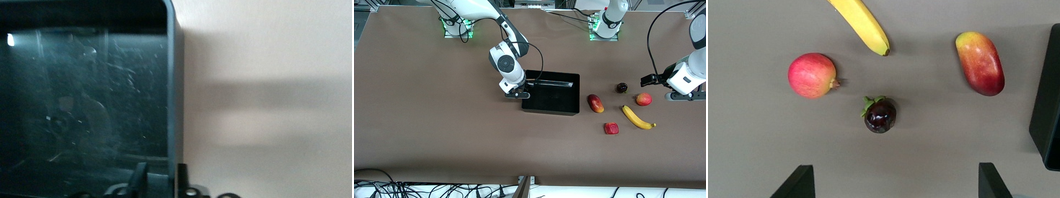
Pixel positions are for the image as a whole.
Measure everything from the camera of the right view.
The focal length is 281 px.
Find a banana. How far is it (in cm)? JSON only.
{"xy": [843, 8], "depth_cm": 46.1}
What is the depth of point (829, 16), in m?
0.497
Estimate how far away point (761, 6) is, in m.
0.495
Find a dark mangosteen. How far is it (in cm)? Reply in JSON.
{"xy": [879, 114], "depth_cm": 49.5}
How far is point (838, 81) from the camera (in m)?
0.509
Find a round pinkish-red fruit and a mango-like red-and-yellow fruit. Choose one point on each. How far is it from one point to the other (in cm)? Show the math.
Round pinkish-red fruit: pixel (813, 74), depth ≈ 46.0 cm
Mango-like red-and-yellow fruit: pixel (980, 63), depth ≈ 45.7 cm
Offset in the image plane ≈ 27.4 cm
Depth offset = 46.0 - 45.7 = 0.3 cm
Straight-line distance = sqrt(offset in the image plane^2 + depth offset^2) = sqrt(27.4^2 + 0.3^2) = 27.4 cm
